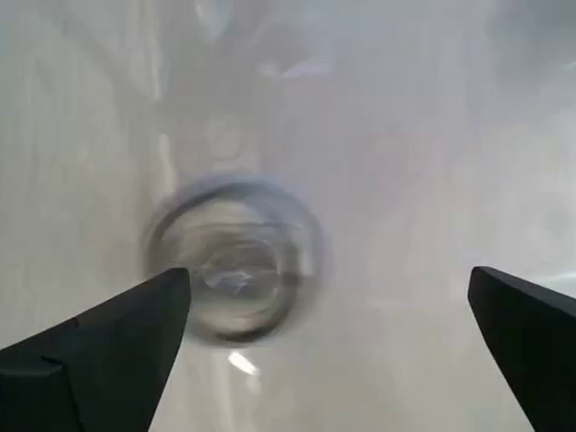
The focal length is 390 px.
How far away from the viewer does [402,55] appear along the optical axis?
26.8 cm

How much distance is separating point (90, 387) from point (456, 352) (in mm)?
268

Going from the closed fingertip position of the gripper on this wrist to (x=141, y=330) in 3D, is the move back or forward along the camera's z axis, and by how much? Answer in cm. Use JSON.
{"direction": "back", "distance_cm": 2.8}

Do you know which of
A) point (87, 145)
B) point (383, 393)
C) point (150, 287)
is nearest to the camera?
point (150, 287)

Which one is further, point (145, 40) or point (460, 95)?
point (460, 95)

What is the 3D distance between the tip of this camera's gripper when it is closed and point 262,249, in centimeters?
14.9

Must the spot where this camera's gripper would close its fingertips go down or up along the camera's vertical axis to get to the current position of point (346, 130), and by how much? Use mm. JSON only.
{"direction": "up", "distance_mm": 77}

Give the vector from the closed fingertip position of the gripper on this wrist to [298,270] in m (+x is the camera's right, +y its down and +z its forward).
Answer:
(-0.006, 0.017, 0.149)

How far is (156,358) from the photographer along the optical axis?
0.09 m

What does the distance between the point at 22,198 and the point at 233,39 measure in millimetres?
163

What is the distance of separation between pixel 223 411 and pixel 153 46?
23.7cm

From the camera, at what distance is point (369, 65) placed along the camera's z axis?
0.27 m

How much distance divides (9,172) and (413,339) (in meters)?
0.28

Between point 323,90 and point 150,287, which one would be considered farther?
point 323,90

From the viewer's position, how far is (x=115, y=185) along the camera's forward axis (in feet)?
0.80

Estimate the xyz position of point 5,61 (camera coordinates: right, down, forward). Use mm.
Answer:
(-168, -92, 234)

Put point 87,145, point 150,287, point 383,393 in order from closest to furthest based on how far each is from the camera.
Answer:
1. point 150,287
2. point 87,145
3. point 383,393

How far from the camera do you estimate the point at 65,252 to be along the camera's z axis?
0.24 meters

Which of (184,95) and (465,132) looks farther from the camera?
(465,132)

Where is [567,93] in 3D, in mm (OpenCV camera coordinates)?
(210, -92, 285)

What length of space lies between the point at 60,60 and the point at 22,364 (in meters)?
0.24

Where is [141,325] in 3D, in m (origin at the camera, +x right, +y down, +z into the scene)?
(-0.030, 0.023, 0.081)

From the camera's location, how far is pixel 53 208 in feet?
0.78

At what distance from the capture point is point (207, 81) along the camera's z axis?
0.25 meters

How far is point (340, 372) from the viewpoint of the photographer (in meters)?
0.26

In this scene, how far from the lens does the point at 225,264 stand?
252 mm

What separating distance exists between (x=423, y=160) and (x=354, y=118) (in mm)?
57
